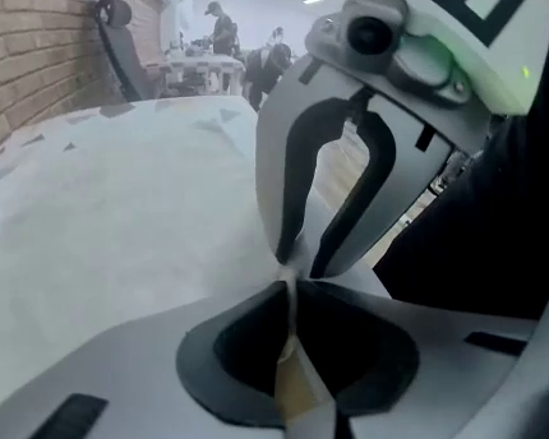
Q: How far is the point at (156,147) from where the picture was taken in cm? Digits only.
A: 22.0
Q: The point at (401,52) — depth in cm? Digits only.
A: 6.3
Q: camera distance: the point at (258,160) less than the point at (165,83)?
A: Yep.
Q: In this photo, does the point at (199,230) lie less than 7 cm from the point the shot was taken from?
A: Nope.
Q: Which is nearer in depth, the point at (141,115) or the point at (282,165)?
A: point at (282,165)
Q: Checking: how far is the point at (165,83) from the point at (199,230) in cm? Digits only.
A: 147.0
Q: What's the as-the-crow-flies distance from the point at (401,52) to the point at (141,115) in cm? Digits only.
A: 40.1
